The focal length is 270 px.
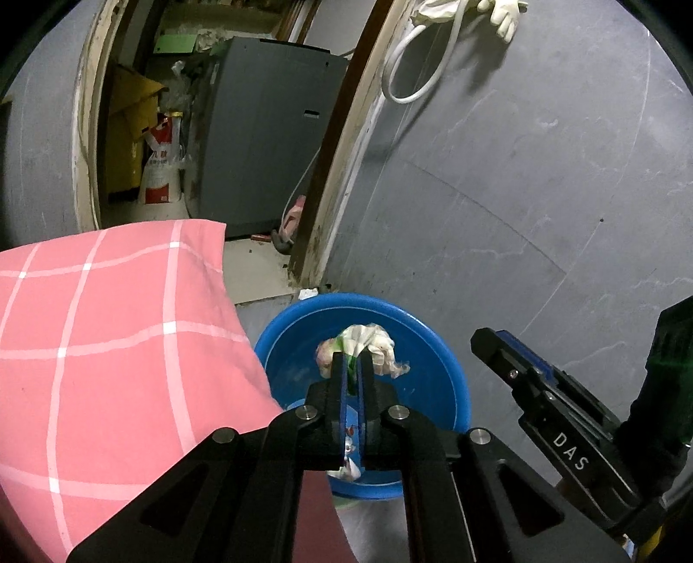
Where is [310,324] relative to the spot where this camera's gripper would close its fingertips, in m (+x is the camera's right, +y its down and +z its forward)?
(-0.051, 0.009, 0.223)

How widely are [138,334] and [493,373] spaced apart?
2.251 feet

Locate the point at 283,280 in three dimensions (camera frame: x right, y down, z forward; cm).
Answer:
(-25.4, -4.5, 101.2)

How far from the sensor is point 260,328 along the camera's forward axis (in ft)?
2.672

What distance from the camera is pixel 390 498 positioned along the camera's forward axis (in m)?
0.189

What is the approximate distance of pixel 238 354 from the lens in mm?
166

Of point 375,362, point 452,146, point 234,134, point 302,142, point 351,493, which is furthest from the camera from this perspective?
point 302,142

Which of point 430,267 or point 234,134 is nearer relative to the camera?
point 430,267

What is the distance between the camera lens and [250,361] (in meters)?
0.169

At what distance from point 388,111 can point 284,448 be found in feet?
2.616

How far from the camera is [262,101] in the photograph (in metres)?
0.722

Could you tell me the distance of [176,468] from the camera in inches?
1.89

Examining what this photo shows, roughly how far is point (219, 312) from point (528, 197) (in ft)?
1.922

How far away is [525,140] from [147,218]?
1.505m

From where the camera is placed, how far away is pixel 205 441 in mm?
61

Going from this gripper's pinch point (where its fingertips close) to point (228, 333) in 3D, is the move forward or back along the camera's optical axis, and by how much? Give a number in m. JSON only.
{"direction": "forward", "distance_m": 0.045}

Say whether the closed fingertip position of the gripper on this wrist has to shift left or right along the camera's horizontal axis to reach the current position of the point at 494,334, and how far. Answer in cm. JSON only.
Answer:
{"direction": "right", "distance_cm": 8.6}

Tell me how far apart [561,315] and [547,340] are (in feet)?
0.213

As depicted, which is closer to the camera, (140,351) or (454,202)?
(140,351)

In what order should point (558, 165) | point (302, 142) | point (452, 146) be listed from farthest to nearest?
point (302, 142)
point (452, 146)
point (558, 165)

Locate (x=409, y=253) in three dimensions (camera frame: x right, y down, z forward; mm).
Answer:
(173, -110, 742)

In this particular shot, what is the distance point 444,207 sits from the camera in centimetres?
62.1

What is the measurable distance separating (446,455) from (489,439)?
0.046 ft

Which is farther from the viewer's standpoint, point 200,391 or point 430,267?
point 430,267

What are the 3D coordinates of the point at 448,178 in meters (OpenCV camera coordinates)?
(0.251, -0.286, 0.593)

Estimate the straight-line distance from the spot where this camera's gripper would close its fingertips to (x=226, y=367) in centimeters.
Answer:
7.9

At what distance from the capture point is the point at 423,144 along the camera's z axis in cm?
62.4
